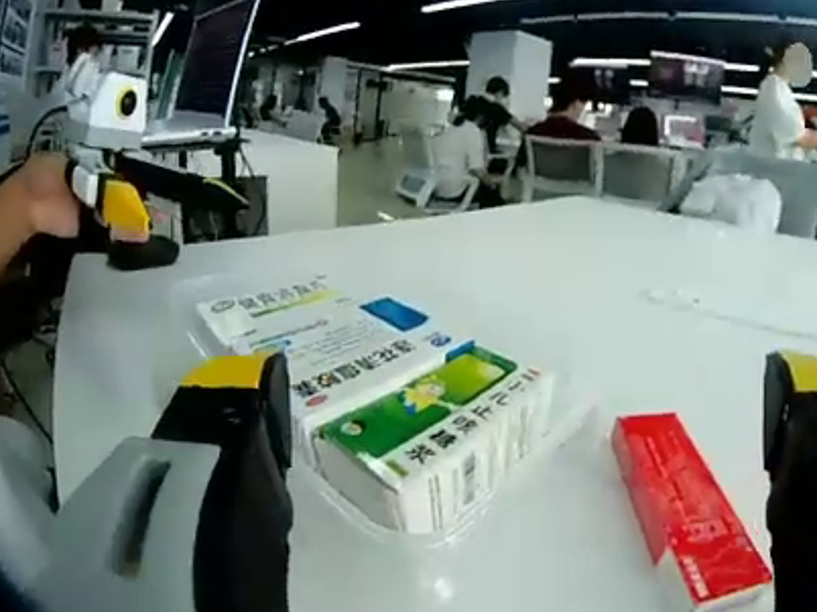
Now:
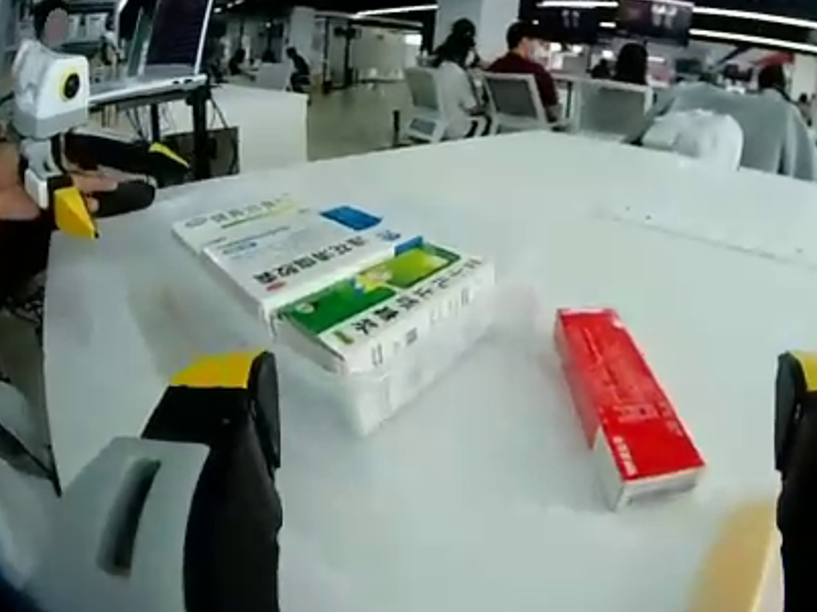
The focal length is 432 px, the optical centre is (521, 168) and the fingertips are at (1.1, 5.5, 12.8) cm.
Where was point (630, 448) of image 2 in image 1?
[700, 569]
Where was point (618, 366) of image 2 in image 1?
[684, 480]
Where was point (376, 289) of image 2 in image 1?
[429, 407]
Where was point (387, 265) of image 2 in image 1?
[438, 375]
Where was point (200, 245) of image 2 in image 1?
[228, 337]
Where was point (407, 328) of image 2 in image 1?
[465, 454]
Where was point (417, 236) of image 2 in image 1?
[469, 341]
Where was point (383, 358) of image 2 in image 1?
[440, 490]
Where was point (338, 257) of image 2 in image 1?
[384, 365]
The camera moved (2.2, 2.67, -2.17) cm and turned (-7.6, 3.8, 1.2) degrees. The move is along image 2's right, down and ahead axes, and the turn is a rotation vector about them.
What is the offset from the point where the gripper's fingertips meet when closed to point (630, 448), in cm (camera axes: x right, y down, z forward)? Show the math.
Match in image 1: (700, 569)
Lens distortion: too large to triangulate
Estimated depth ~ 15.3 cm
Right of the camera ~ 4.7 cm
Down from the camera ~ 12.1 cm
Offset = (right, down, depth) - fingertips = (4.7, 12.1, 15.3) - (1.1, 5.5, 12.8) = (3.6, 6.6, 2.5) cm
Would closing now pinch that exact spot? no
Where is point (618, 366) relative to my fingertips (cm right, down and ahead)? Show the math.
Match in image 1: (684, 480)
Lens distortion: too large to triangulate
Estimated depth ~ 21.2 cm
Right of the camera ~ 5.3 cm
Down from the camera ~ 10.8 cm
Offset = (right, down, depth) - fingertips = (5.3, 10.8, 21.2) - (1.1, 5.5, 12.8) = (4.2, 5.3, 8.4) cm
Would closing now pinch that exact spot? no
